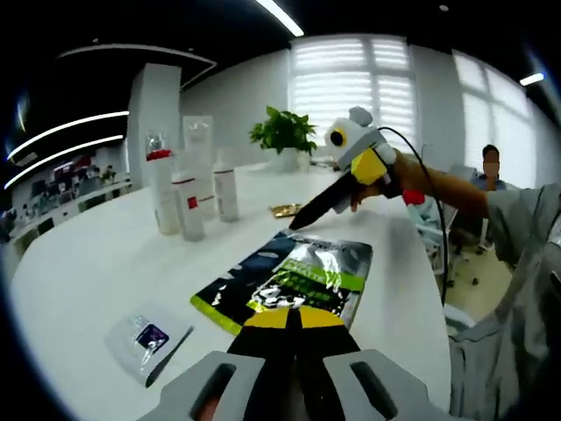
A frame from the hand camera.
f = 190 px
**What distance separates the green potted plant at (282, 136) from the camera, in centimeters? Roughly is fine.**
~87 centimeters

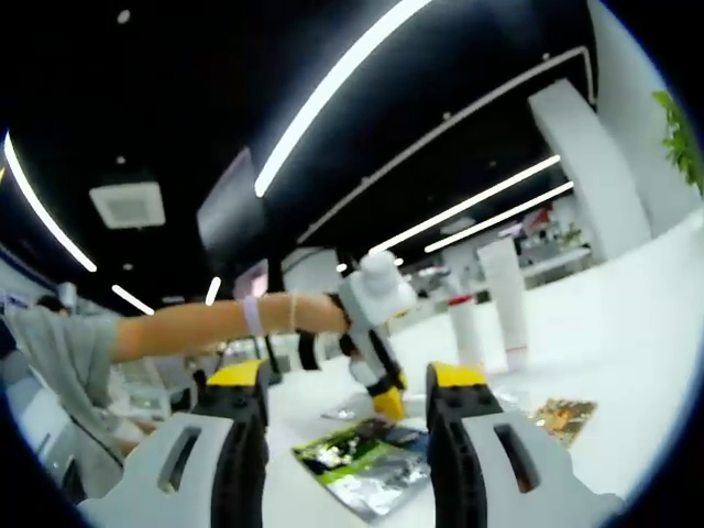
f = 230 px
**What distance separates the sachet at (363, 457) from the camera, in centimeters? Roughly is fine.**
~17 centimeters

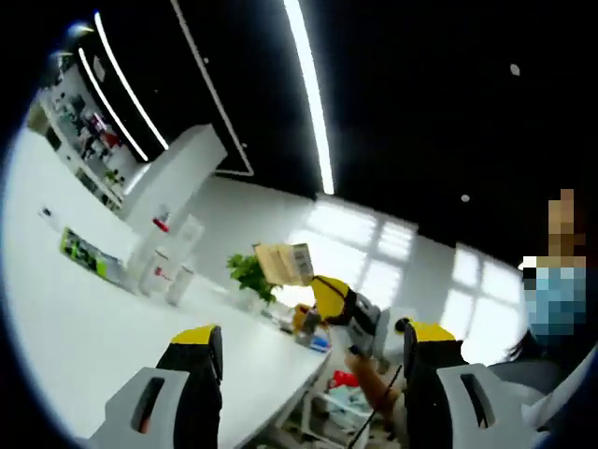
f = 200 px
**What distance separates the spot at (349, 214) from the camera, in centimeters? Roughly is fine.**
~298 centimeters

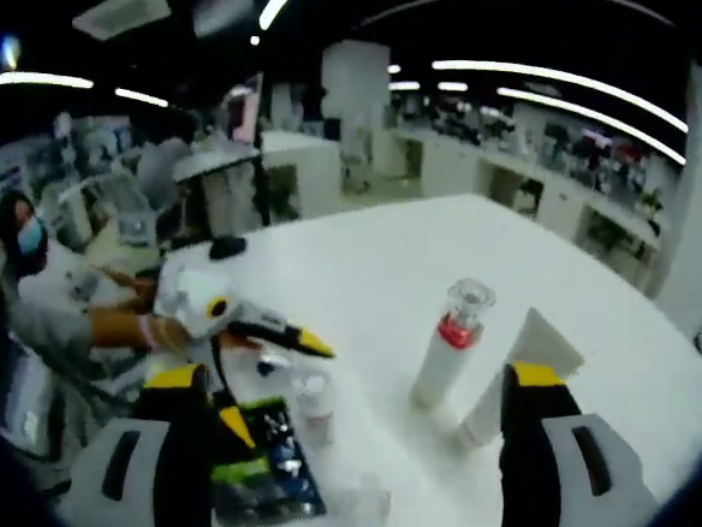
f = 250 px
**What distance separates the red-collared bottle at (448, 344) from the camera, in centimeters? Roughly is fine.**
~21 centimeters

